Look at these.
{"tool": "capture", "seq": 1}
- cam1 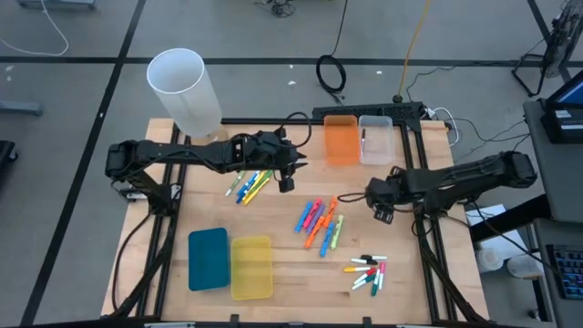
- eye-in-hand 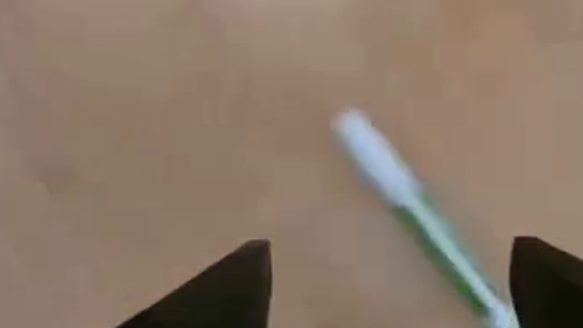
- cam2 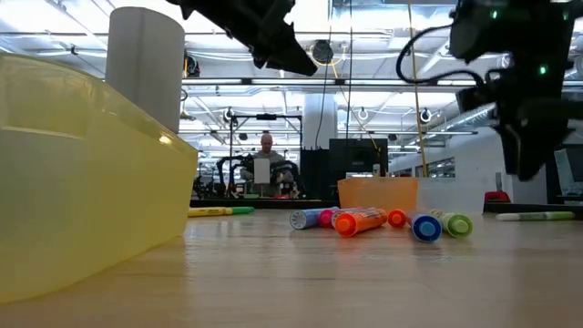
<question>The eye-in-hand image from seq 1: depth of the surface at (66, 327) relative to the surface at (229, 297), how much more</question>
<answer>about 7.7 centimeters</answer>
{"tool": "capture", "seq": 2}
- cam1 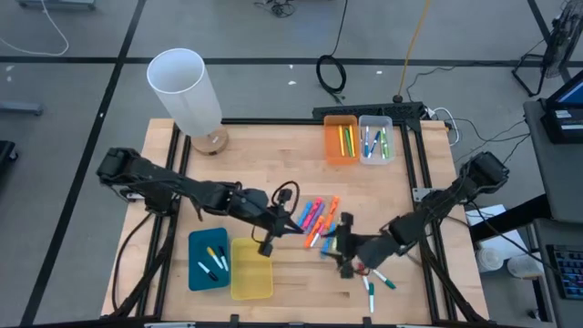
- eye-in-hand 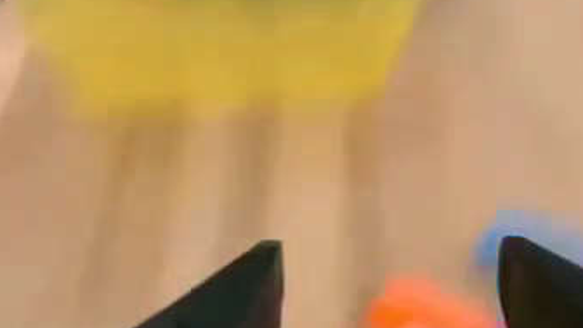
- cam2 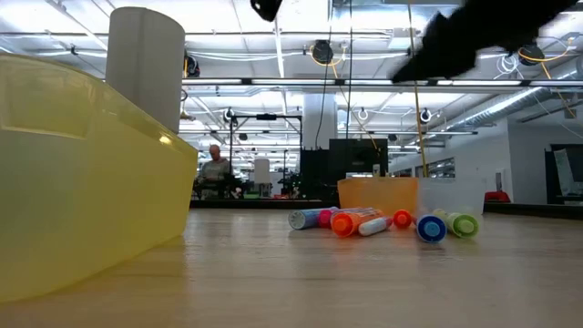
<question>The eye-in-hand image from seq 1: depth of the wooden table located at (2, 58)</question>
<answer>about 14.1 centimeters</answer>
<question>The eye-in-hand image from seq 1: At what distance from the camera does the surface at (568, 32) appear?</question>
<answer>about 15.8 centimeters</answer>
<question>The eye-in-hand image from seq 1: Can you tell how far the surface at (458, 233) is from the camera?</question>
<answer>about 16.6 centimeters</answer>
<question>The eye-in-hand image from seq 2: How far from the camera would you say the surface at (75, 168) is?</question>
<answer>about 27.1 centimeters</answer>
